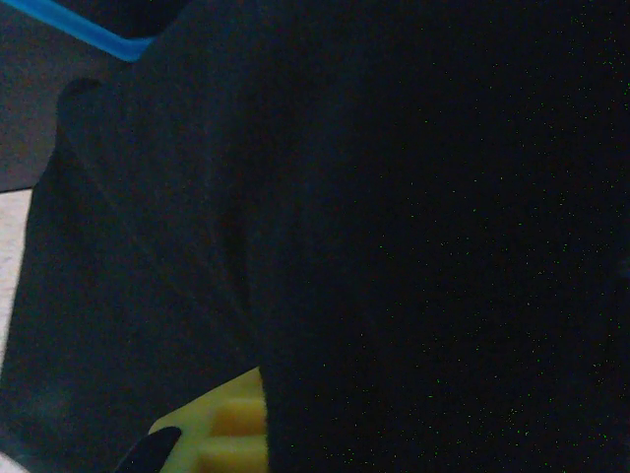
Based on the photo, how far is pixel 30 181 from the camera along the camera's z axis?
0.380 metres

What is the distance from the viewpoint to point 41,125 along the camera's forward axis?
0.319 m

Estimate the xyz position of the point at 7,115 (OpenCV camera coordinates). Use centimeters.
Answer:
(-24.6, -9.9, 30.3)

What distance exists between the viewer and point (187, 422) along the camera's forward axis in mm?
65

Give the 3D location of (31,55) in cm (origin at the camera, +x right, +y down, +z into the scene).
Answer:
(-19.6, -12.7, 26.2)

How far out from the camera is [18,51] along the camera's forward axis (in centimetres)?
25.8

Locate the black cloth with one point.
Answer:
(394,236)

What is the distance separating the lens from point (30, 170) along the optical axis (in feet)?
1.199

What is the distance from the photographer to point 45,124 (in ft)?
1.047

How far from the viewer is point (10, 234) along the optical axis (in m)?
0.370

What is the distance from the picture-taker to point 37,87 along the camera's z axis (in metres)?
0.285
